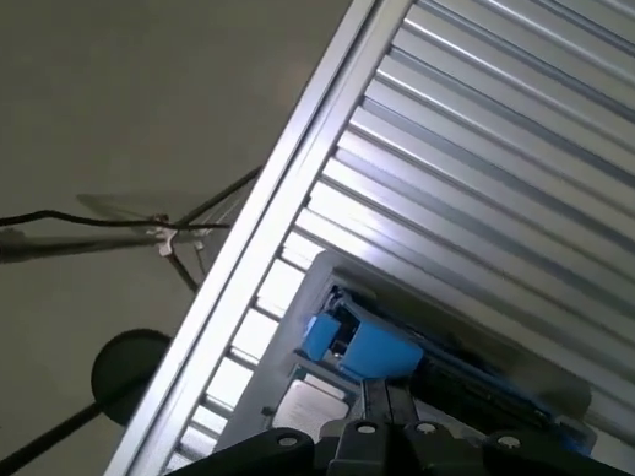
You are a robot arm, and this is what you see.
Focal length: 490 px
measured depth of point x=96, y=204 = 119.5 centimeters
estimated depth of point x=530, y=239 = 33.4 centimeters
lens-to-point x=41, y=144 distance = 121.9 centimeters
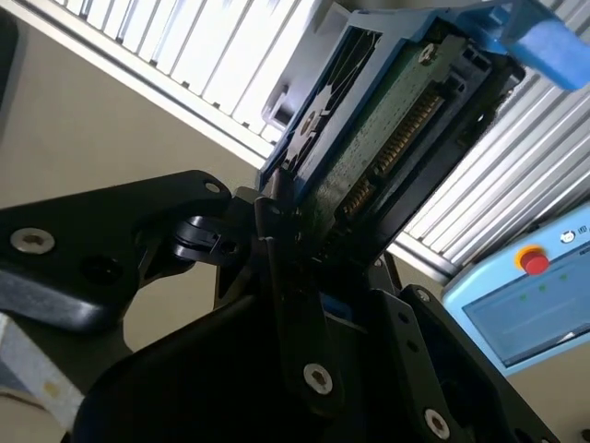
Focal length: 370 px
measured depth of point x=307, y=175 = 13.9 centimeters
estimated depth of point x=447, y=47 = 9.7 centimeters
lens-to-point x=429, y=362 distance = 8.4 centimeters
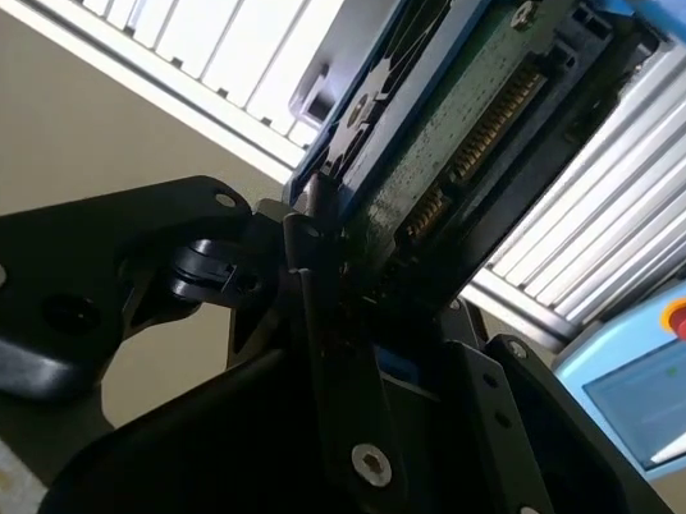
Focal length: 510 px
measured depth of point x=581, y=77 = 9.4 centimeters
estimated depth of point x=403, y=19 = 17.8 centimeters
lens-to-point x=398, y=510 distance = 6.5 centimeters
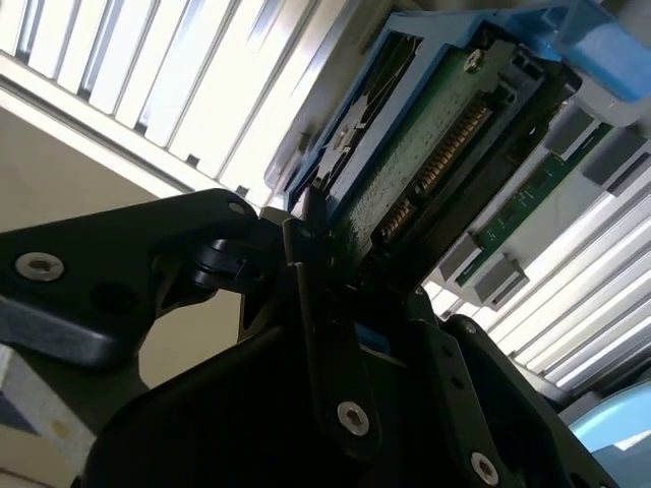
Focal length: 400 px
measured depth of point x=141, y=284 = 7.4 centimeters
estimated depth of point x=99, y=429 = 5.7 centimeters
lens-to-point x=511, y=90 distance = 9.2 centimeters
